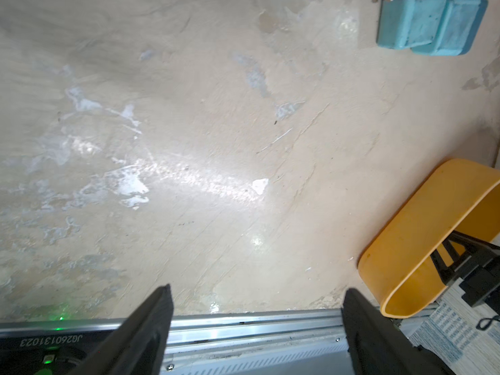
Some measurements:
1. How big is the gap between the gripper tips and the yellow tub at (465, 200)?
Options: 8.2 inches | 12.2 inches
12.2 inches
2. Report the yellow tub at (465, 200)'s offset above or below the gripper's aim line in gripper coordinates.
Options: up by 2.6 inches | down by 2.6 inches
down by 2.6 inches
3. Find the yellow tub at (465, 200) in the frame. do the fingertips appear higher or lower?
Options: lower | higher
lower
